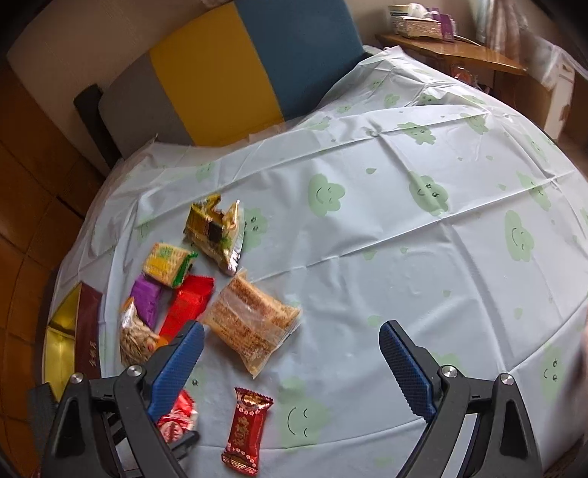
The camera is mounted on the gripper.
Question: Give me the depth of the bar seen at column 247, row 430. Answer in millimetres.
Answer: 140

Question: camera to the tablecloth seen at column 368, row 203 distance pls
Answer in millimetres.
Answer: 251

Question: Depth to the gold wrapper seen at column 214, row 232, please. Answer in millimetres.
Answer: 257

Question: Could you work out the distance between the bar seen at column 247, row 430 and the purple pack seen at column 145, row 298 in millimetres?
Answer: 199

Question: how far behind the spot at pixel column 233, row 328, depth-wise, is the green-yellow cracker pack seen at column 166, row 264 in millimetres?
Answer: 67

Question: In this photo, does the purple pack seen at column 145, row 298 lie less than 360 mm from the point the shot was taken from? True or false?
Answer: True

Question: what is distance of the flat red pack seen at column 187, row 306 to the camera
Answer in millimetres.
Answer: 231

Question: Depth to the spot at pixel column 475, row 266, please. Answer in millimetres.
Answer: 174

